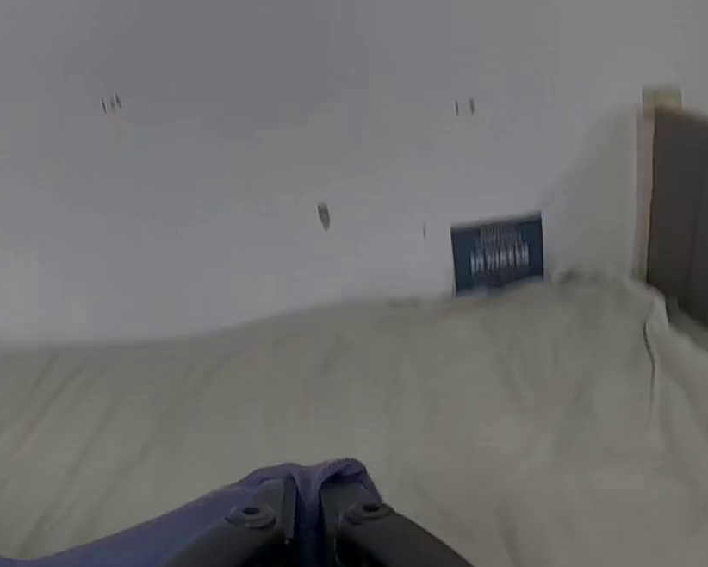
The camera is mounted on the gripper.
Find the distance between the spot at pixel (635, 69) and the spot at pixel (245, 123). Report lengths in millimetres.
Around 717 mm.
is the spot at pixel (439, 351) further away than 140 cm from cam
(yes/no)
No.
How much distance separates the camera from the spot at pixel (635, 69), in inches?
Around 29.5 in.
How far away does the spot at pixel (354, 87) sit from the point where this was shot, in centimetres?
Around 77.4 cm.
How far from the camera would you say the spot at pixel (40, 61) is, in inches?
Around 28.6 in.
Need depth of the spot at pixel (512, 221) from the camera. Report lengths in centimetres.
Around 87.6 cm.
